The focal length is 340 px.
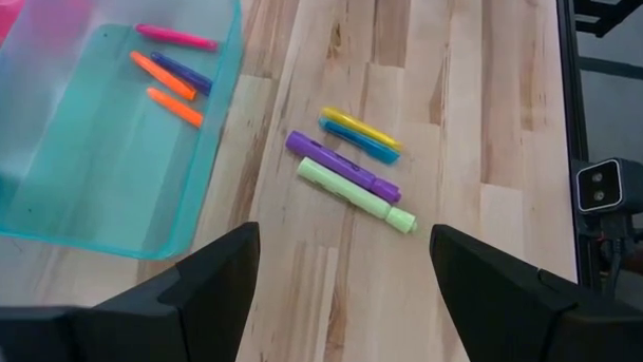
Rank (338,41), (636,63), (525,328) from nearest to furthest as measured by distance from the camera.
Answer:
(525,328) < (338,41) < (636,63)

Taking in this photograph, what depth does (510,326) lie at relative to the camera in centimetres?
7.1

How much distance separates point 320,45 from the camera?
38.4 cm

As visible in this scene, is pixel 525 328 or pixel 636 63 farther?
pixel 636 63

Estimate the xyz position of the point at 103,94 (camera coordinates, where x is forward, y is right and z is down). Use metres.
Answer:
(0.349, -0.224, -0.089)

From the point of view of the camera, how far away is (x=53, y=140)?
330 mm

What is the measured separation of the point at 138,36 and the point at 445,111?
34.3cm

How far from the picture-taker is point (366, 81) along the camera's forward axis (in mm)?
373

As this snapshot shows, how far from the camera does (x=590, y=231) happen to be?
32.6 centimetres

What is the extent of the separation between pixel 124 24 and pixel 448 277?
1.399 feet

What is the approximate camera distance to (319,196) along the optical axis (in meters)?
0.33

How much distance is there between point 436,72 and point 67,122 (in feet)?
1.28

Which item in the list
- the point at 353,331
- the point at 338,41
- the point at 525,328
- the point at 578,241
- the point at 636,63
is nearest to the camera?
the point at 525,328

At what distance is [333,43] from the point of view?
386 millimetres

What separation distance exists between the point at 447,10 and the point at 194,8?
0.29m

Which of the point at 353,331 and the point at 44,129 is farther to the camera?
the point at 44,129

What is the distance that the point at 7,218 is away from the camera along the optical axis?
0.30m

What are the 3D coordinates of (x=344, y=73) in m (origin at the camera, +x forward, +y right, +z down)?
(0.374, 0.025, -0.118)

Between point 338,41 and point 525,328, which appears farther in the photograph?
point 338,41

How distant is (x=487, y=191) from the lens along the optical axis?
0.34 meters

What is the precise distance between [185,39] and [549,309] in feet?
1.30

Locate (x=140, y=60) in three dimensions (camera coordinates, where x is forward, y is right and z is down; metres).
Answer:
(0.353, -0.187, -0.125)

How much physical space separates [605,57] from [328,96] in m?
1.47
